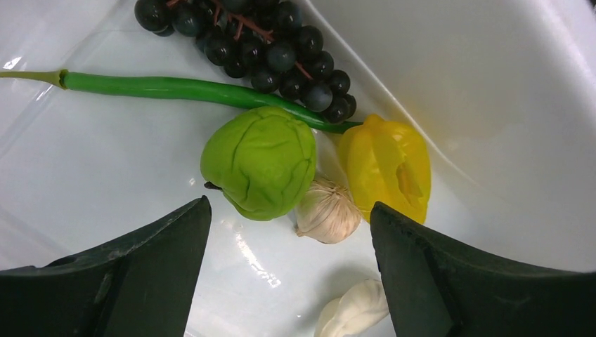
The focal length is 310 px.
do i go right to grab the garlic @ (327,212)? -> yes
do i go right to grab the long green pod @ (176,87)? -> no
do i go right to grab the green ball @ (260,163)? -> no
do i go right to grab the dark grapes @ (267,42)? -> no
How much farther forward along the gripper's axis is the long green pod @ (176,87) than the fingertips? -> ~8.1 centimeters
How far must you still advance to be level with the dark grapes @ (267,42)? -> ~9.4 centimeters
